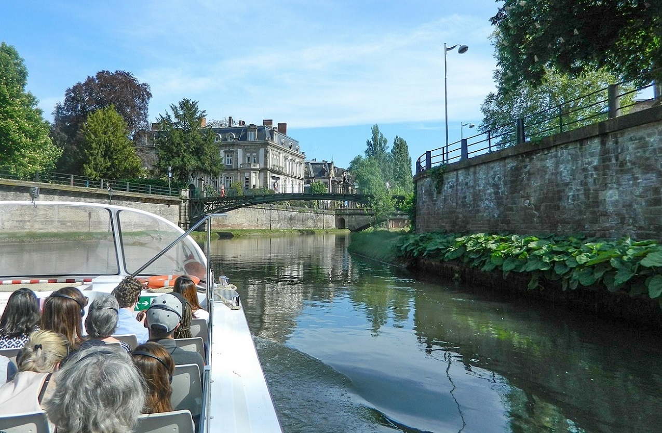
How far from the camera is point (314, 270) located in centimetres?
2020

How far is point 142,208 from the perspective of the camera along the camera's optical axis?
40.7 metres

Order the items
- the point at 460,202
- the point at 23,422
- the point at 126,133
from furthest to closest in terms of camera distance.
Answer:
the point at 126,133 > the point at 460,202 > the point at 23,422

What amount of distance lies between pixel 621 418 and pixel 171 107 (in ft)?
162

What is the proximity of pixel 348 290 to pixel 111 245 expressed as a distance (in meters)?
8.92

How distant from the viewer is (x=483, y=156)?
1756cm

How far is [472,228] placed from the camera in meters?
18.2

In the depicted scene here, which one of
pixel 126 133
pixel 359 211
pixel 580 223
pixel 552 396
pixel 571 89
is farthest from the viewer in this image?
pixel 359 211

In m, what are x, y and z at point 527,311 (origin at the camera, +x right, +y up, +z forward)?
(3.90, -1.87, 10.48)

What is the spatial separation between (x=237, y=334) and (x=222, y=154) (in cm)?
7778

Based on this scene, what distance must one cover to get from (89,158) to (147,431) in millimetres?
43253

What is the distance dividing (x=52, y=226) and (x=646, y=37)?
1303 centimetres

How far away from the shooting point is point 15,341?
3.20m

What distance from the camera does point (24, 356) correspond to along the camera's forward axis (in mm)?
2373

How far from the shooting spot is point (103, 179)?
131ft

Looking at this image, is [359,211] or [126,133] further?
[359,211]

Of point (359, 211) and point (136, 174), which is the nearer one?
point (136, 174)

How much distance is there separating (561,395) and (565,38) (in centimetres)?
892

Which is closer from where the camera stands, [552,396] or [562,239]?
[552,396]

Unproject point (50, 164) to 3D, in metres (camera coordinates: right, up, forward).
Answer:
(-19.04, 3.52, 35.84)

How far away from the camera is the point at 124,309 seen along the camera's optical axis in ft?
13.5

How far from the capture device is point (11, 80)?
97.6 ft

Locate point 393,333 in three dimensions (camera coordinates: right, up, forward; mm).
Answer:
(1033, -1936, 8766)
